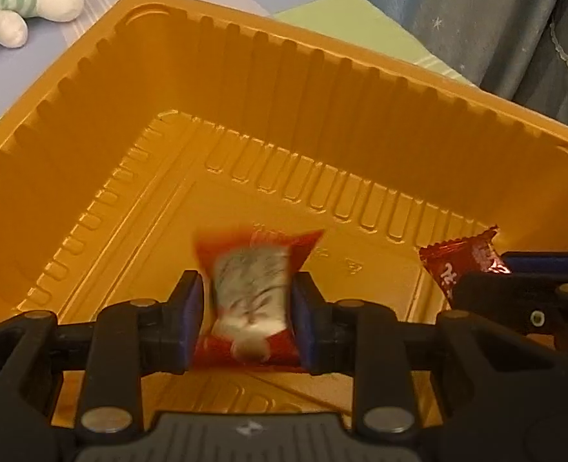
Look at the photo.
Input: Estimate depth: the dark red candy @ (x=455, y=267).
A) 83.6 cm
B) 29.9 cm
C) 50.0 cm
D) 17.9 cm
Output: D) 17.9 cm
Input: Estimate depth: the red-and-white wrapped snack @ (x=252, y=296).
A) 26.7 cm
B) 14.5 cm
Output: B) 14.5 cm
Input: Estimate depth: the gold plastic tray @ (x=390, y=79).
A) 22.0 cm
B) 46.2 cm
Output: A) 22.0 cm
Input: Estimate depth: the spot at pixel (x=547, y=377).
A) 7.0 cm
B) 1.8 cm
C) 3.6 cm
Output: A) 7.0 cm
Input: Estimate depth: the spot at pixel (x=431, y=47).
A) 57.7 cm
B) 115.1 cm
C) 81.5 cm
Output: B) 115.1 cm
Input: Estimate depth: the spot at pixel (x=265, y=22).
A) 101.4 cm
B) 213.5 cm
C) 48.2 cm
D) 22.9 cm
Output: D) 22.9 cm
